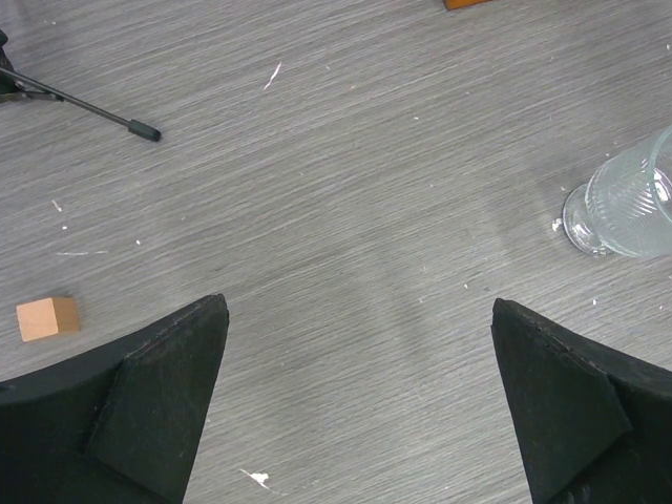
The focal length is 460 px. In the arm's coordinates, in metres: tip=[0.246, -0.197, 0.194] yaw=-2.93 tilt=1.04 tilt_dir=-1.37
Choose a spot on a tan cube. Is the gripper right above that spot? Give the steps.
Tan cube: at (46, 315)
Spot straight below the gripper: (354, 320)
Offset right in the picture ≈ -0.203 m
Offset up in the picture ≈ 0.002 m
Picture right, in the arm's axes = (cos(yaw), sin(yaw)) = (cos(-2.93), sin(-2.93)) = (-0.978, -0.210)
Picture up, in the arm's axes = (-sin(yaw), cos(yaw)) = (0.210, -0.978)
Move = offset right × picture right + offset up × picture up = -0.203 × (-0.978, -0.210) + 0.002 × (0.210, -0.978) = (0.199, 0.041) m
Goal = tip + move = (0.246, -0.197) + (0.199, 0.041) = (0.445, -0.156) m
Length of the move = √(0.199² + 0.041²) = 0.203 m
Lined up (within 0.02 m)? 0.203 ≥ 0.02, so no
